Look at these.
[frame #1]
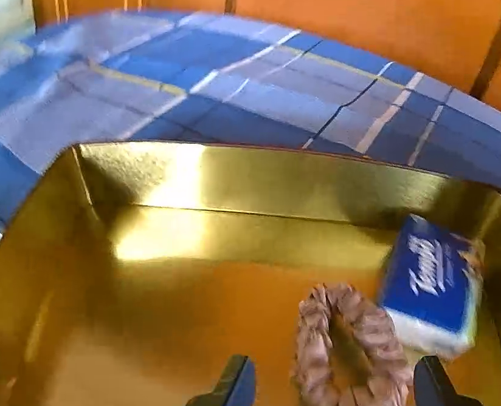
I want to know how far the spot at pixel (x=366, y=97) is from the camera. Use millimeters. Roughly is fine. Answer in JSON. {"answer_mm": 353}
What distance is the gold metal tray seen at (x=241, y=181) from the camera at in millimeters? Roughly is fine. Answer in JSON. {"answer_mm": 223}
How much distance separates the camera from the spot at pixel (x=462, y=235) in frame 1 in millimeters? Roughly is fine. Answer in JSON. {"answer_mm": 212}
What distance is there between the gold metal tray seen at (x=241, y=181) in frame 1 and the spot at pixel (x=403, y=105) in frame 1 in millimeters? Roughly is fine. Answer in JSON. {"answer_mm": 217}
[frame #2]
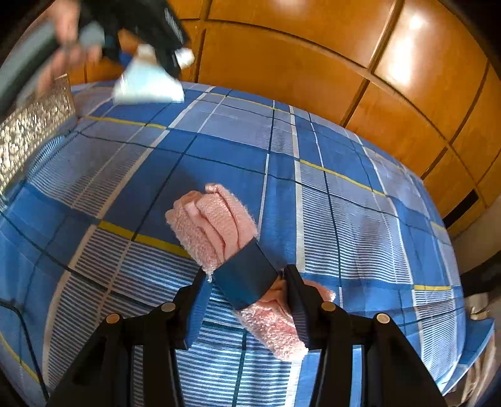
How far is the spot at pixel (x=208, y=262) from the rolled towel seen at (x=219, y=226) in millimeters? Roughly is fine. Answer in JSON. {"answer_mm": 22}
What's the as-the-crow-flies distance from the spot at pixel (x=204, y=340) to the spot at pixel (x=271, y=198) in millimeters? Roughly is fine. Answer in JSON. {"answer_mm": 138}
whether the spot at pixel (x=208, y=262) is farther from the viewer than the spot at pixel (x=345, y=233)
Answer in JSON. {"answer": false}
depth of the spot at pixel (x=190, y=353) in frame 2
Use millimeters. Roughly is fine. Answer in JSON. {"answer_mm": 94}
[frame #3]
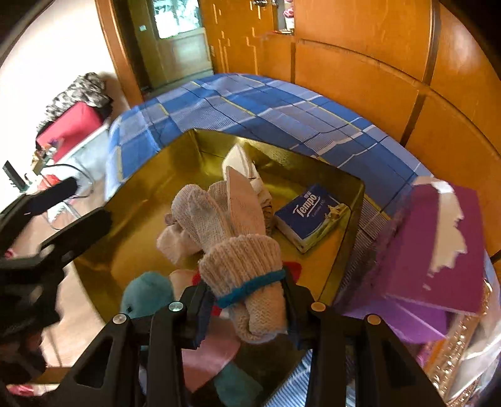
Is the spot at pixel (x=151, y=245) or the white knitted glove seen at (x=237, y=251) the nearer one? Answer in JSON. {"answer": "white knitted glove seen at (x=237, y=251)"}
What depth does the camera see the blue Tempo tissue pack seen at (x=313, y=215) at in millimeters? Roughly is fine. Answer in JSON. {"answer_mm": 197}
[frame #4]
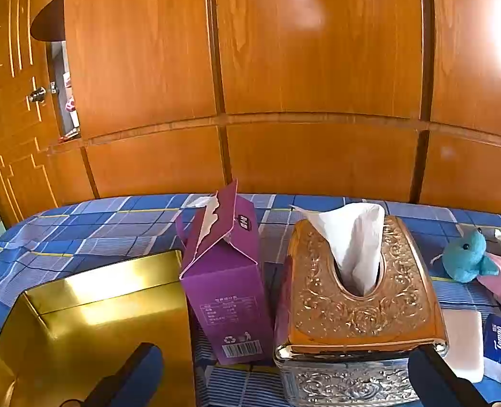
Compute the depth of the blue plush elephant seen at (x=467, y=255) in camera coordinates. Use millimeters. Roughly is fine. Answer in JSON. {"answer_mm": 291}
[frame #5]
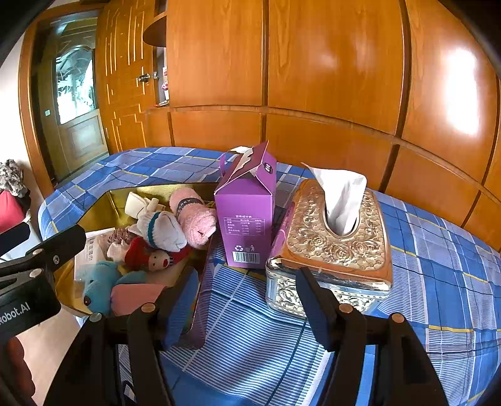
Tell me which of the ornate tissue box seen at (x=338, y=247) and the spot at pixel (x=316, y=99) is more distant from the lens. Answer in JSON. {"answer": "spot at pixel (x=316, y=99)"}
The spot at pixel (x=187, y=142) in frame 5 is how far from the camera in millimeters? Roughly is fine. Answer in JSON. {"answer_mm": 670}
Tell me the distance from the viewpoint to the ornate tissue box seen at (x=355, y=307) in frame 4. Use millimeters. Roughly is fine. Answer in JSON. {"answer_mm": 175}
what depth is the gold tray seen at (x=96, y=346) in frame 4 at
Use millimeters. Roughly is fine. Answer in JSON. {"answer_mm": 295}
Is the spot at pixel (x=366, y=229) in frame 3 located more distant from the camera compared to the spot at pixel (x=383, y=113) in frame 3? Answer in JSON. {"answer": false}
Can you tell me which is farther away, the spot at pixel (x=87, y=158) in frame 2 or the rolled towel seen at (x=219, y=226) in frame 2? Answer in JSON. {"answer": "spot at pixel (x=87, y=158) in frame 2"}
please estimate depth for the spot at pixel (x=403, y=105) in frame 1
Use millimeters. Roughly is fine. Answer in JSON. {"answer_mm": 346}
